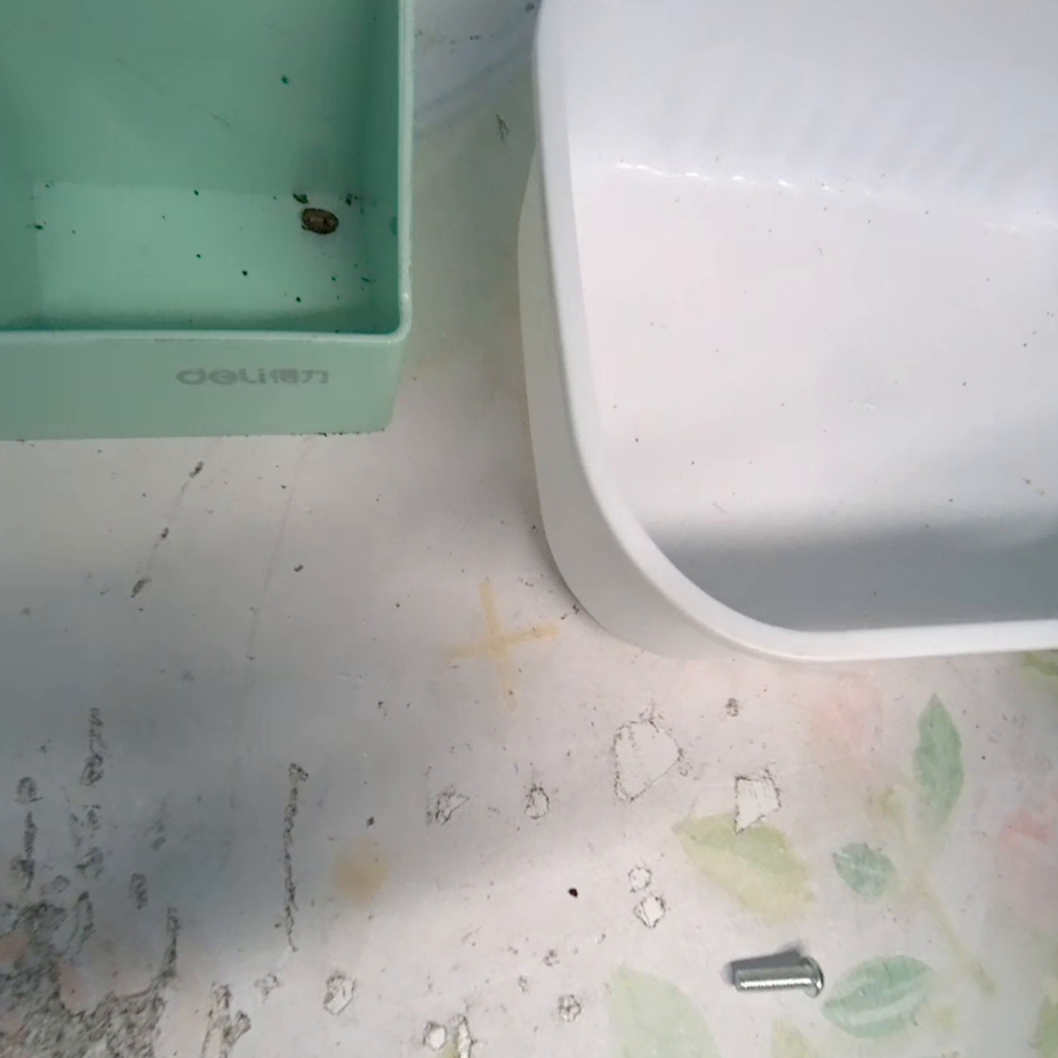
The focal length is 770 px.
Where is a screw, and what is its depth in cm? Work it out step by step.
Pixel: (778, 971)
Edge pixels: (729, 968), (821, 974)
Span in pixels = √((821 - 729)² + (974 - 968)²) = 92 px
Real span ≈ 2.5 cm
Distance from the camera = focal length · real span / span in pixels = 770 · 2.5 / 92 = 20.9 cm
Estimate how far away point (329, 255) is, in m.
0.203
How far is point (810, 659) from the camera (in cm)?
15.1
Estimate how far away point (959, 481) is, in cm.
24.9
